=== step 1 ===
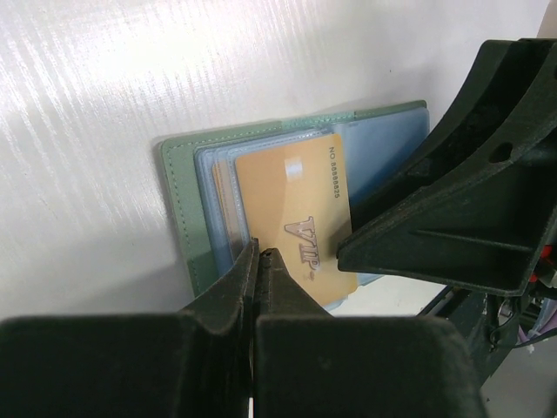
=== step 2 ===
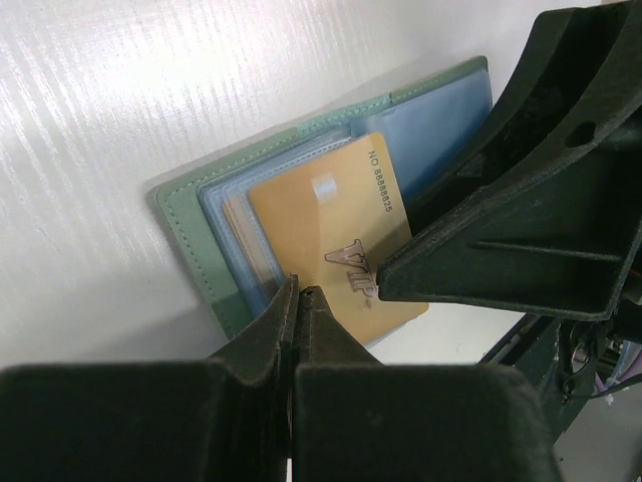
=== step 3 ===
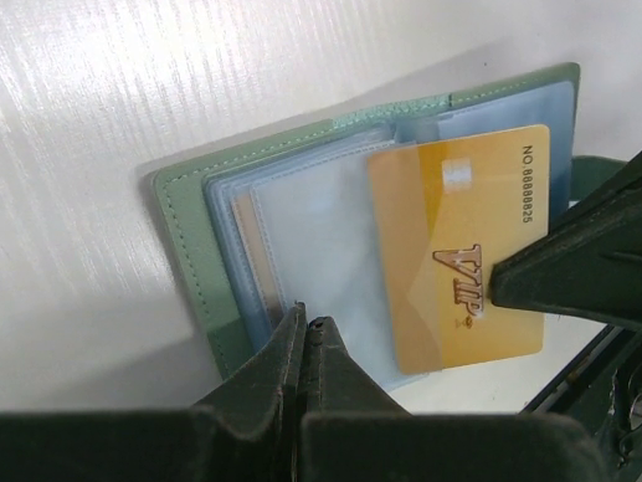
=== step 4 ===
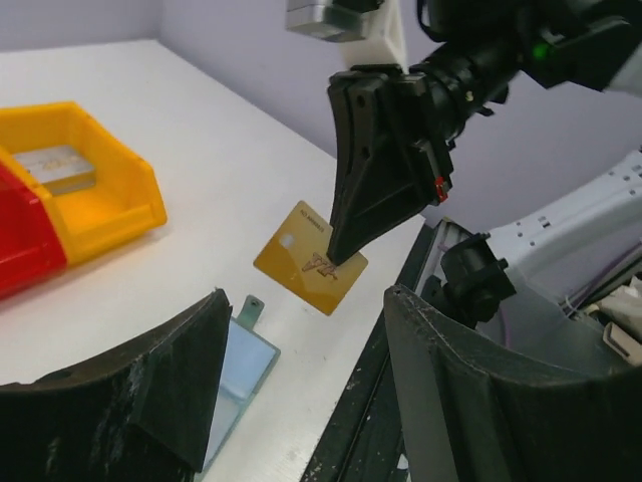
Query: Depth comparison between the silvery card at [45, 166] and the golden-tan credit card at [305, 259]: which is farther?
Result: The silvery card
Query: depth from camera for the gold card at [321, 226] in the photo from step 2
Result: About 14.9 centimeters
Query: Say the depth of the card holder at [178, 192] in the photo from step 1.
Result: About 13.6 centimeters
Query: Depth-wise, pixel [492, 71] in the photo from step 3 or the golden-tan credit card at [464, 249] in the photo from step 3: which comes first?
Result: The golden-tan credit card at [464, 249] in the photo from step 3
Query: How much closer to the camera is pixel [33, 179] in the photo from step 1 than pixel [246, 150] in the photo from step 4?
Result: 58.8 centimeters
